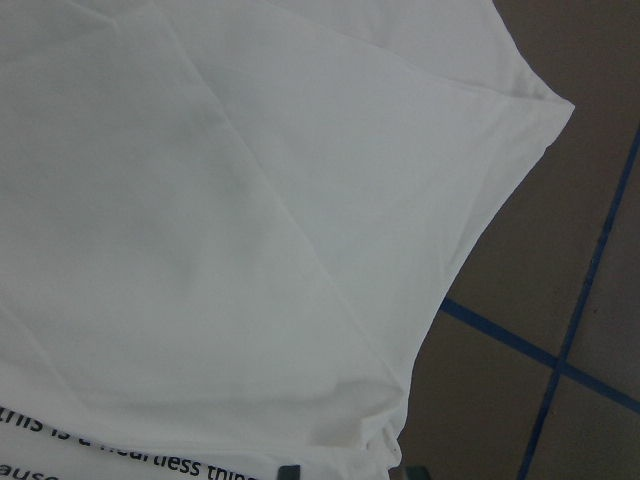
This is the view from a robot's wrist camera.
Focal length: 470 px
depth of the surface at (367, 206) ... 28.9 centimetres
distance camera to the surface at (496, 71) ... 33.1 centimetres
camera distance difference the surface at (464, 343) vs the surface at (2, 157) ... 12.9 centimetres
